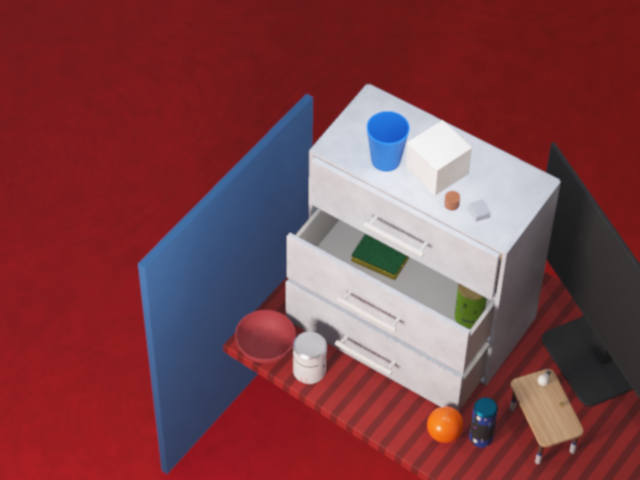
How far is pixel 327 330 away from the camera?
430.2 centimetres

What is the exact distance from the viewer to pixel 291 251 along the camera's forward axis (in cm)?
415.8

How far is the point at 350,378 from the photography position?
169.25 inches

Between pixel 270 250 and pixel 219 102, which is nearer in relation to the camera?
pixel 270 250

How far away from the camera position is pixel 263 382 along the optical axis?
5.251m

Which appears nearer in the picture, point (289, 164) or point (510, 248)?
point (510, 248)

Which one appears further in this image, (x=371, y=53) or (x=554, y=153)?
(x=371, y=53)

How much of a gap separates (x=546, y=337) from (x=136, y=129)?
1.879m

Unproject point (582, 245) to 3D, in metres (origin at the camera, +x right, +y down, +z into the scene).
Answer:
(0.576, 0.012, 4.155)

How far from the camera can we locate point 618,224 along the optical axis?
220.12 inches

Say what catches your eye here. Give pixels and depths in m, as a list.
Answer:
- block [479,210]: 3.925 m
- monitor [596,290]: 4.170 m

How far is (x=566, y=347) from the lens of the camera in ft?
14.250

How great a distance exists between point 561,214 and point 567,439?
0.500 m

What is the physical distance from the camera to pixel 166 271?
4419 millimetres

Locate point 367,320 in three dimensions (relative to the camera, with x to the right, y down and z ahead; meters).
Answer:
(0.105, 0.178, 4.176)

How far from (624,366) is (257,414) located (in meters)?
1.336

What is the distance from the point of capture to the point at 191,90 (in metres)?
5.884

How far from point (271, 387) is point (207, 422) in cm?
22.1
